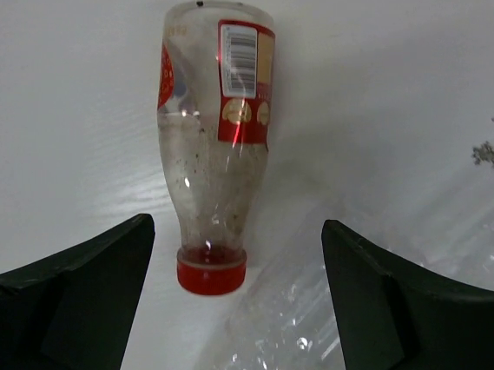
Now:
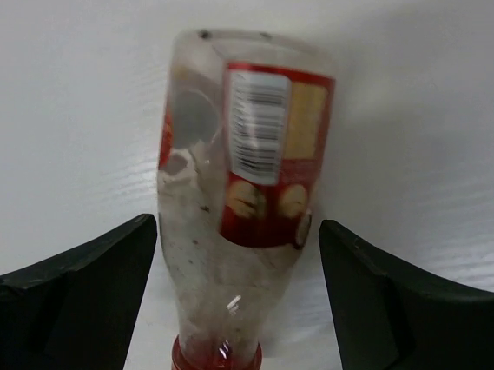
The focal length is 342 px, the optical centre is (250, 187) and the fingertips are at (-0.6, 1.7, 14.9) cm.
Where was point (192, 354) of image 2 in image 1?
[194, 247]
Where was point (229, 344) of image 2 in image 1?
[226, 232]
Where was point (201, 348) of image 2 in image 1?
[201, 241]
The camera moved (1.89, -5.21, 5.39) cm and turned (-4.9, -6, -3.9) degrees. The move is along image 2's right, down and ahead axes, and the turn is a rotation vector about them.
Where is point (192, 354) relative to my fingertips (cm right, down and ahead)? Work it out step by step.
In image 1: (194, 247)
Lens distortion: small
Corrected for the turn = (194, 247) rotated by (4.9, 6, 3.9) degrees = (228, 214)
Parallax in y = 214 - 354 = -140 px
Pixels from centre = 214 - 187 = 27 px
Depth = (focal length * move down - pixels from centre * move ahead) / parallax = (342 * (-5.21) - 27 * 5.39) / (-140) = (-1781.82 - 145.53) / (-140) = -1927.35 / (-140) = 13.8 cm
Right of the camera = (x - centre x) * depth / focal length = (192 - 250) * 13.8 / 342 = -2.3 cm
Down from the camera = (y - centre y) * depth / focal length = (354 - 187) * 13.8 / 342 = 6.7 cm
From the fingertips = (right, down, depth) - fingertips = (-2.3, 6.7, 13.8) - (-0.6, 1.7, 14.9) = (-1.7, 5.0, -1.1) cm
If I closed now, would that point be between the fingertips? no
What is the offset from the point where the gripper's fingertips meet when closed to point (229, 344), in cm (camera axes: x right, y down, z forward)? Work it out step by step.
In image 1: (226, 232)
Lens distortion: small
Corrected for the turn = (226, 232) rotated by (4.9, 6, 3.9) degrees = (260, 202)
Parallax in y = 202 - 344 = -142 px
Pixels from centre = 202 - 187 = 15 px
Depth = (focal length * move down - pixels from centre * move ahead) / parallax = (342 * (-5.21) - 15 * 5.39) / (-142) = (-1781.82 - 80.85) / (-142) = -1862.67 / (-142) = 13.1 cm
Right of the camera = (x - centre x) * depth / focal length = (229 - 250) * 13.1 / 342 = -0.8 cm
Down from the camera = (y - centre y) * depth / focal length = (344 - 187) * 13.1 / 342 = 6.0 cm
From the fingertips = (right, down, depth) - fingertips = (-0.8, 6.0, 13.1) - (-0.6, 1.7, 14.9) = (-0.2, 4.3, -1.8) cm
If I closed now, would that point be between the fingertips? maybe
